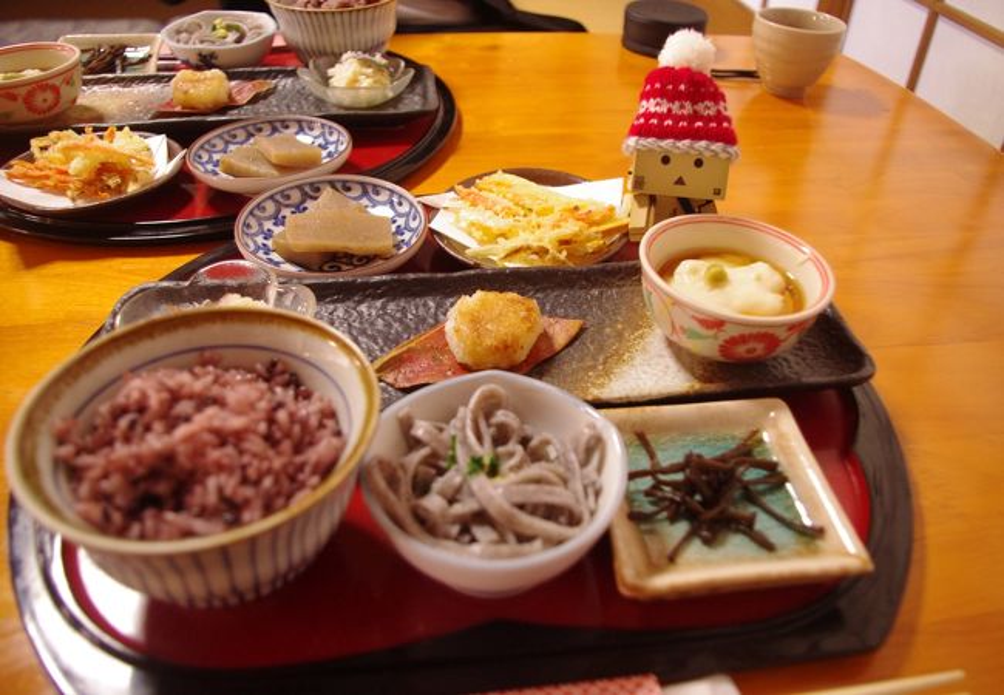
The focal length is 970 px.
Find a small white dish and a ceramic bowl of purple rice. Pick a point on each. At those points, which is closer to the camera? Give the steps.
Small white dish: pixel (729, 547), depth ≈ 33.6 cm
Ceramic bowl of purple rice: pixel (198, 448), depth ≈ 29.7 cm
Depths: 29.7 < 33.6
Closer to the camera: ceramic bowl of purple rice
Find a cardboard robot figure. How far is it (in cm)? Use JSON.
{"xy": [678, 136], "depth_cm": 46.6}
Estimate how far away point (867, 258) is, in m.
0.54
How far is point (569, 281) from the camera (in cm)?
47.2
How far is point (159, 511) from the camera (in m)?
0.29
